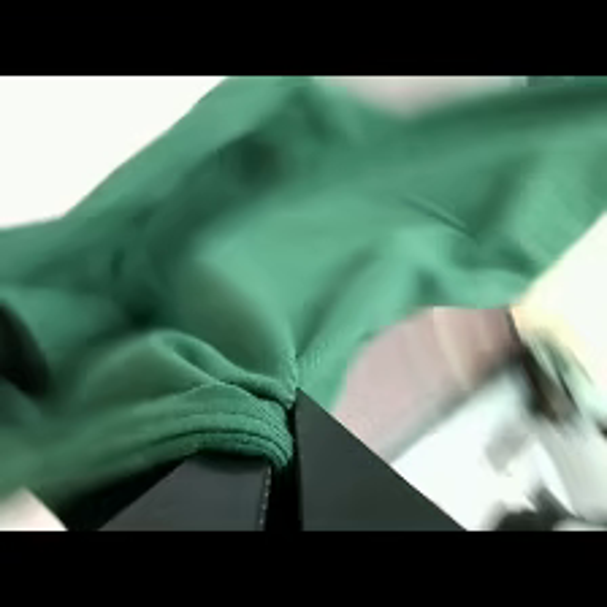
If you stretched a string from pixel (594, 443) straight to pixel (527, 445), how long would it be? (in cm) Return JSON.
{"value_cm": 21.6}

How far is pixel (527, 445) from where the picture was taken? (in cm) Return JSON.
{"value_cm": 91.5}

Depth of pixel (546, 434) minus depth of pixel (407, 410)? (in cm) Return JSON.
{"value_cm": 20.3}

How far off is pixel (559, 345) from whoever took this picture? (in cm) Return JSON.
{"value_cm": 99.3}

How far is pixel (142, 112) from where the picture was taken? (in cm) Return JSON.
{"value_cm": 53.9}

Estimate how far pixel (142, 112) lies from pixel (407, 410) in the physical scene. (in cm) Return JSON.
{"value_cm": 44.7}

what is distance of pixel (594, 443) to the camera
(in cm) Return JSON.
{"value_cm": 105.5}

